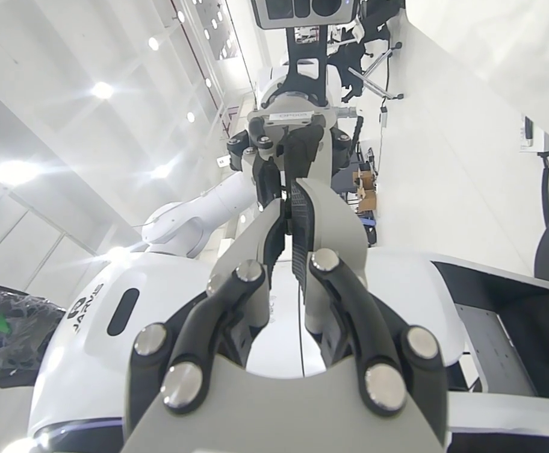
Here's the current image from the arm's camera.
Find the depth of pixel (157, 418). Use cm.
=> approx. 6.1 centimetres
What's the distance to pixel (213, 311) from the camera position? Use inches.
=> approx. 3.2 inches
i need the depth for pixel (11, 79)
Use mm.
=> approx. 3326 millimetres
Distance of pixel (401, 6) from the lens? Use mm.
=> approx. 2146 millimetres
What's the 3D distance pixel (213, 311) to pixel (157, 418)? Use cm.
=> approx. 2.5 centimetres
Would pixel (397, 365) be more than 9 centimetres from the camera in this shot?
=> no
